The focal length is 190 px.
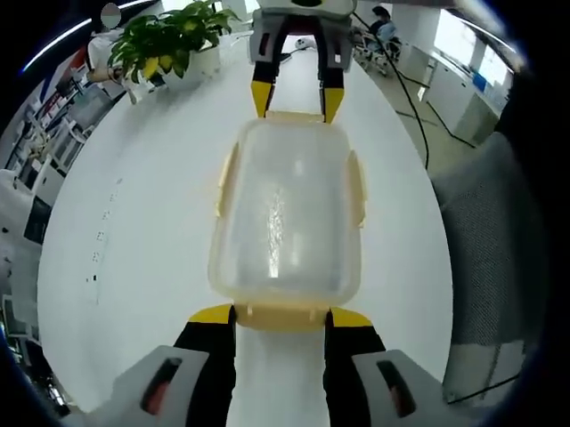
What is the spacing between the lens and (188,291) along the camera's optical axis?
19.7 centimetres

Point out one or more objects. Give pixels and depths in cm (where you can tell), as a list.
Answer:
- clear plastic container [285,218]
- potted plant [169,40]
- round white table [142,222]: 24.0 cm

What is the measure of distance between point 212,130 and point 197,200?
0.16 m

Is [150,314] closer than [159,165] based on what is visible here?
Yes

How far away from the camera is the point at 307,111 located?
317 mm

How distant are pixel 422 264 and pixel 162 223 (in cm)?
36.7

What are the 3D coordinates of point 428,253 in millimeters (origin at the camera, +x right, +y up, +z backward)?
(200, -46, -198)

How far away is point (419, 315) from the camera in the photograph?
0.548ft

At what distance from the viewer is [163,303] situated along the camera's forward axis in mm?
190

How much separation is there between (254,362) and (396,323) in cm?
16.9

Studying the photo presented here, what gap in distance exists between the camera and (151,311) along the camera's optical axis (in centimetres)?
18.5

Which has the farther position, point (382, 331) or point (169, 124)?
point (169, 124)

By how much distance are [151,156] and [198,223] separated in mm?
217

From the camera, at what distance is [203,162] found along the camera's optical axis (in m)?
0.28

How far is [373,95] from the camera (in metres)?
0.35

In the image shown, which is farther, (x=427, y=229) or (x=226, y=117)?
(x=226, y=117)

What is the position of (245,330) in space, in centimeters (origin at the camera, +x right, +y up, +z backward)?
(-4.0, -11.9, -17.7)

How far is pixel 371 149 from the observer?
271mm
